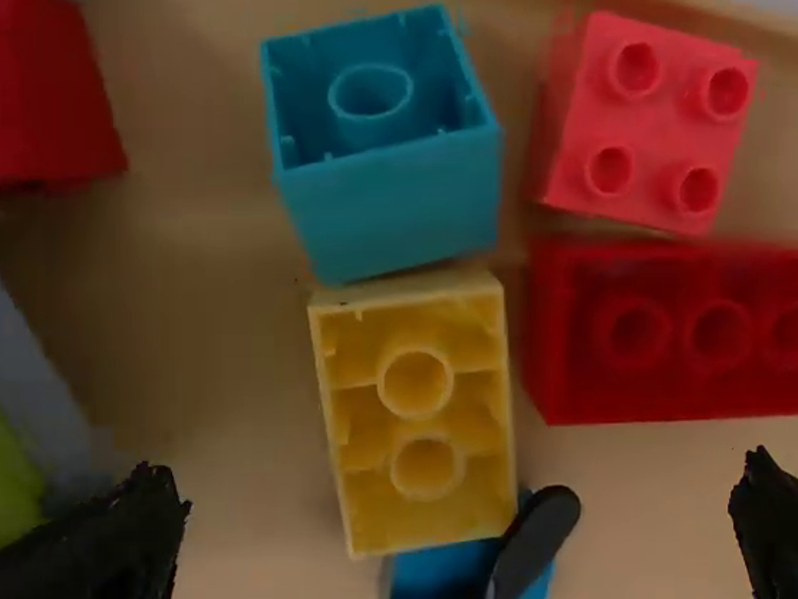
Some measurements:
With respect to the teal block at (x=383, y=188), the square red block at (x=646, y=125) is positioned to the right in the frame.
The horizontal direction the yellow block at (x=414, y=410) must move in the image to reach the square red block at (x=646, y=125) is right.
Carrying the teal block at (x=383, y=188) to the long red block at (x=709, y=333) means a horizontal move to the right in the frame.
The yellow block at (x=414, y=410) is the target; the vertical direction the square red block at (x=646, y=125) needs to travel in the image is down.
